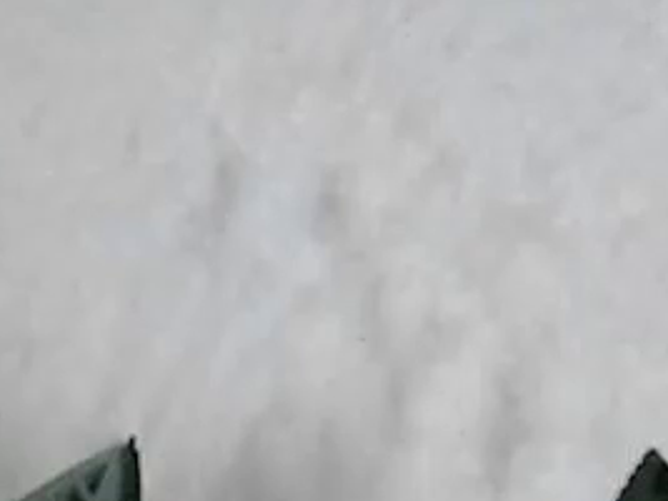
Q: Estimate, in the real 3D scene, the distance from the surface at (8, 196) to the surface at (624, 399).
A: 10.0 cm
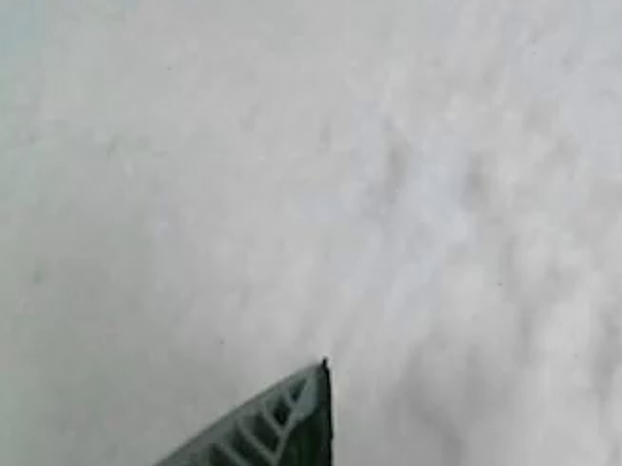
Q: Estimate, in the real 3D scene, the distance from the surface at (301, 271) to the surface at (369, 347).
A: 2.2 cm
